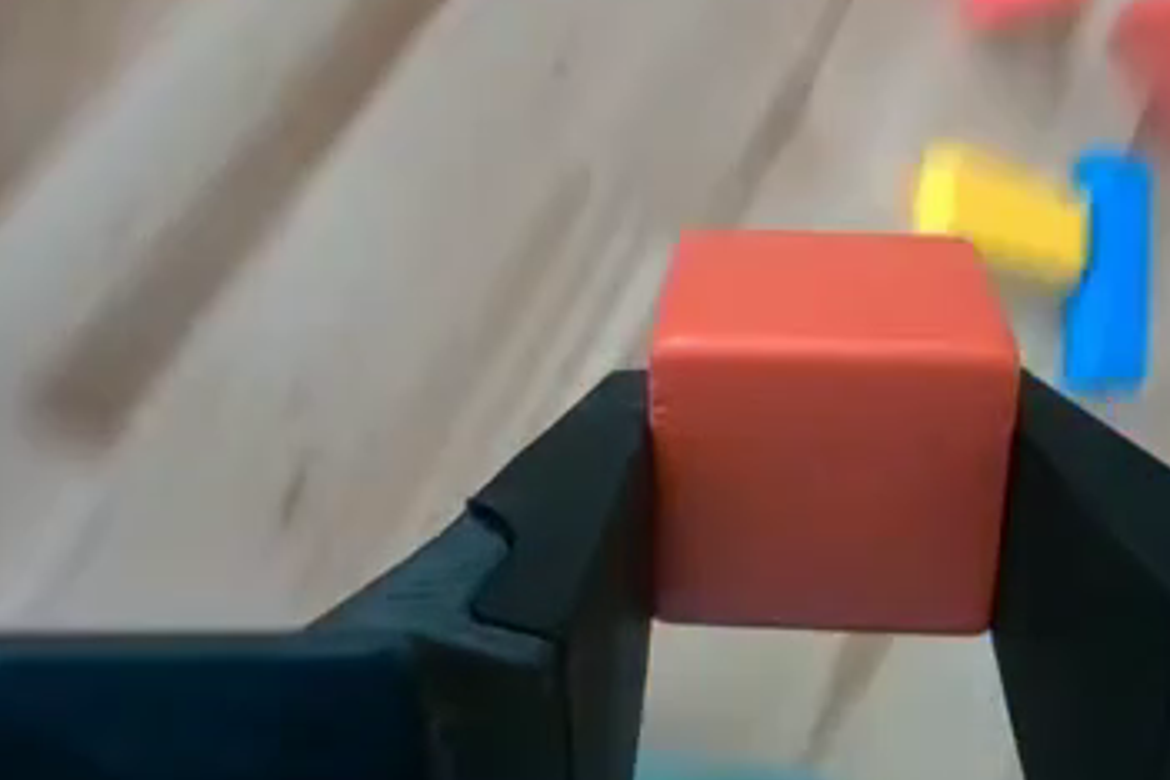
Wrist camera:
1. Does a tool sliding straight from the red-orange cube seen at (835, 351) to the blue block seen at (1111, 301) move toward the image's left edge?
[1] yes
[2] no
[2]
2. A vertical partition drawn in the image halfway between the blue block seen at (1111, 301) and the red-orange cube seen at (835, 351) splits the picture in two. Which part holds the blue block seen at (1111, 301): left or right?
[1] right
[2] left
[1]
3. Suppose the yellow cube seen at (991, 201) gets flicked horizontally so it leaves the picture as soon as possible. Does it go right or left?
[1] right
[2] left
[1]
